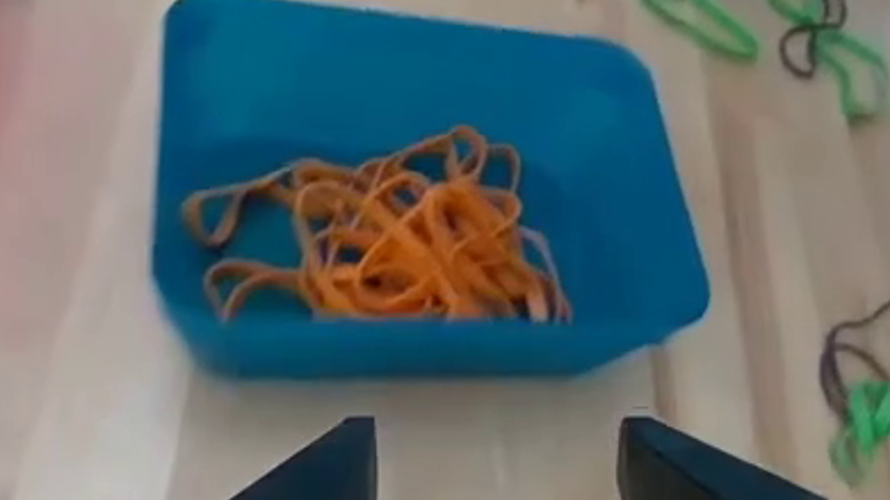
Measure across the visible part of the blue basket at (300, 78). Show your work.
True span ≈ 13.3 cm
Opposite edges: (425, 374), (444, 20)
Span in pixels = √((444 − 425)² + (374 − 20)²) = 355 px
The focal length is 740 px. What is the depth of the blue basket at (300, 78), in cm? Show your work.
Depth = focal length × true span ÷ span in pixels = 740 × 13.3 ÷ 355 = 27.7 cm
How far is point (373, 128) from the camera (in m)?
0.32
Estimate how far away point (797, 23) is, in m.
0.45
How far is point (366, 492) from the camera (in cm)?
8.9
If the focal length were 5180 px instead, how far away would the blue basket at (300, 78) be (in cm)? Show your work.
Depth = focal length × true span ÷ span in pixels = 5180 × 13.3 ÷ 355 = 194.1 cm
